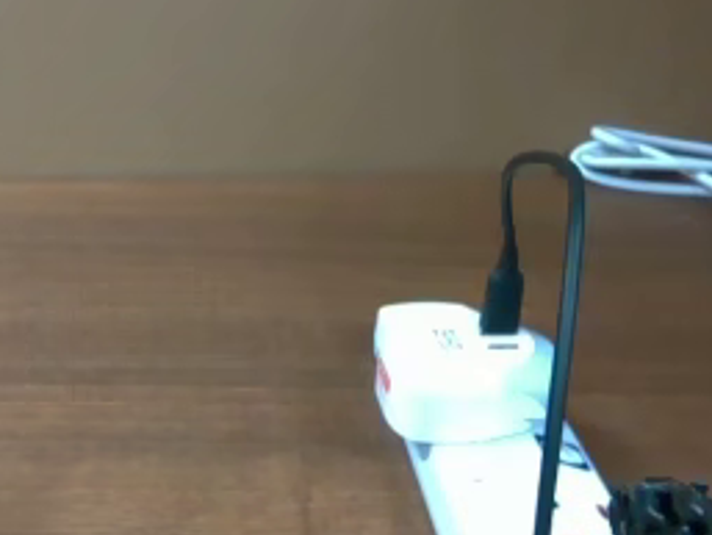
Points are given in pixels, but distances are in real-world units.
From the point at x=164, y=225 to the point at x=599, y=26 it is 338mm.
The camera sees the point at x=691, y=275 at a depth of 575mm.
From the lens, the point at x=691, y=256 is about 597mm away.
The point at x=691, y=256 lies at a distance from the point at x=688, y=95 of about 164mm.
